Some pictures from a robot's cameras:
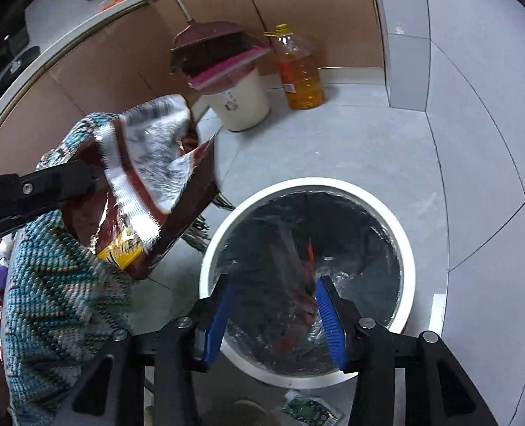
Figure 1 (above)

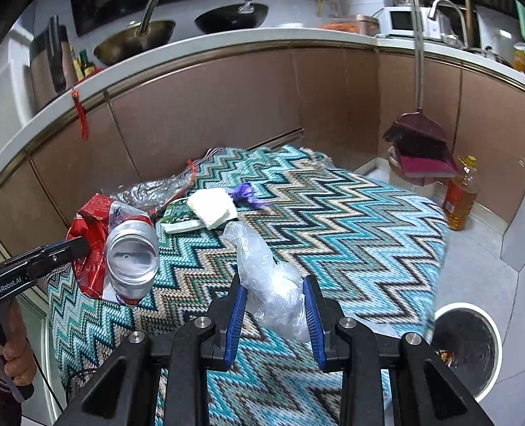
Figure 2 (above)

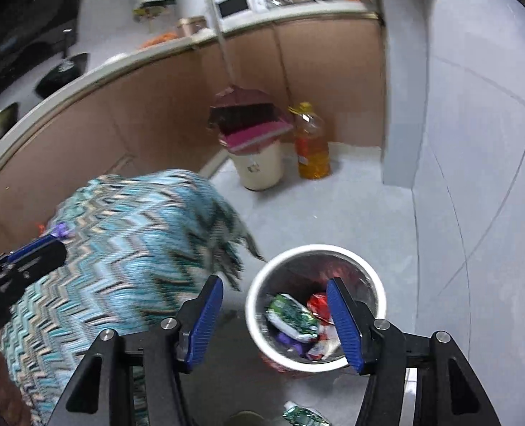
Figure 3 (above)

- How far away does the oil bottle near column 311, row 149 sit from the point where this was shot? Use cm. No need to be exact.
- About 92 cm.
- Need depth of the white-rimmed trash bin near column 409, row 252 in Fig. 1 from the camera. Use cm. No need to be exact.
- About 19 cm.
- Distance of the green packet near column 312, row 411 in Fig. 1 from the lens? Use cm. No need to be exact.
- About 29 cm.
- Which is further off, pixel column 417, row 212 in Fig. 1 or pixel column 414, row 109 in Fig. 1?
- Pixel column 414, row 109 in Fig. 1.
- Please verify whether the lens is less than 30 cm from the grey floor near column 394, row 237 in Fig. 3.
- Nope.
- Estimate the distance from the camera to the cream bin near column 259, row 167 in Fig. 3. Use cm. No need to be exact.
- About 94 cm.
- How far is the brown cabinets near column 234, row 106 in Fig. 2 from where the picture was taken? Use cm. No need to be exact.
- About 59 cm.
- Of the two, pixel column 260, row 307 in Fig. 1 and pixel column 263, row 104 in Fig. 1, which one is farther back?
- Pixel column 263, row 104 in Fig. 1.
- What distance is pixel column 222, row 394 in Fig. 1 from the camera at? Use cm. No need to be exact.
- About 38 cm.
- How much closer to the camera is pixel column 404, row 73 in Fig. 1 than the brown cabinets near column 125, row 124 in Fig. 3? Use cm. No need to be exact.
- 19 cm.
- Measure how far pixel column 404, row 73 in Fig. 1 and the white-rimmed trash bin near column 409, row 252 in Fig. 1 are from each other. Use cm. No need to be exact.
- About 68 cm.
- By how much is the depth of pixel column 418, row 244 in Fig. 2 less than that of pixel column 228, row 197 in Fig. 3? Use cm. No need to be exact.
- 84 cm.
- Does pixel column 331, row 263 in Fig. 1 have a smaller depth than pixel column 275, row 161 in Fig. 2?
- Yep.
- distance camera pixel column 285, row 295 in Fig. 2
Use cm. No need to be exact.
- About 10 cm.
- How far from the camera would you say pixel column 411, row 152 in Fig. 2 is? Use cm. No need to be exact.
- About 73 cm.
